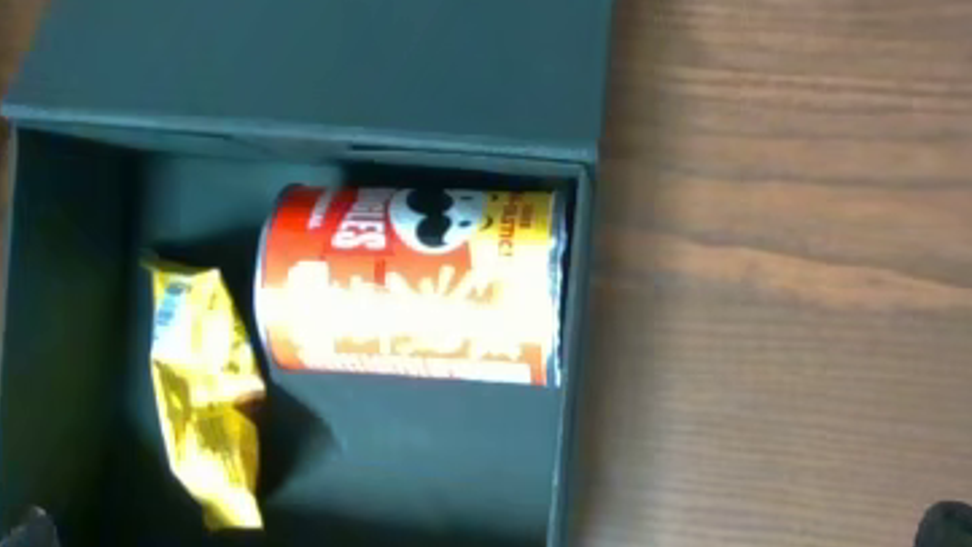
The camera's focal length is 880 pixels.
Prompt: Give me the range from the camera to the can. Answer in cm.
Response: about 28.3 cm

Prompt: To grasp the can, what opening width is needed? Answer in cm.
Response: about 6.3 cm

Prompt: Roughly how far is the can located at (407,273) from the yellow packet located at (203,354) in the actual scene? Answer in cm.
Response: about 10.4 cm

Prompt: How wide is the yellow packet located at (203,354) from the gripper's point of view? Answer in cm.
Response: about 4.0 cm

Prompt: Compute the real length of the yellow packet located at (203,354). Answer in cm.
Response: about 10.5 cm

Prompt: Quick question, how long is the can? Answer in cm.
Response: about 9.9 cm

